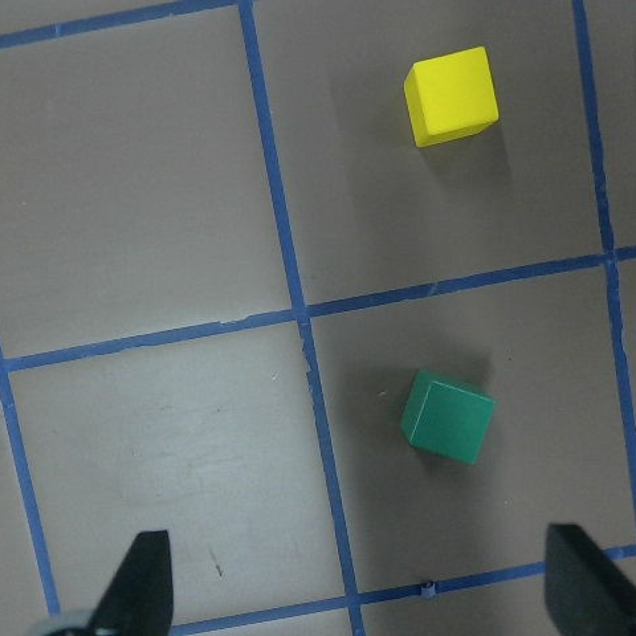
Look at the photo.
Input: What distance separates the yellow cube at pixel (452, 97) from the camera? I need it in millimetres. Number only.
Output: 413
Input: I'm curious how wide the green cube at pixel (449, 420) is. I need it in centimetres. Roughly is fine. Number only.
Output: 6
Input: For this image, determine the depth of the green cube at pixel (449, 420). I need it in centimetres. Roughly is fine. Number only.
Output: 43
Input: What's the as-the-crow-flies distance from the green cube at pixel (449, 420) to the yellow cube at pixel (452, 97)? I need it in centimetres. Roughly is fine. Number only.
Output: 22
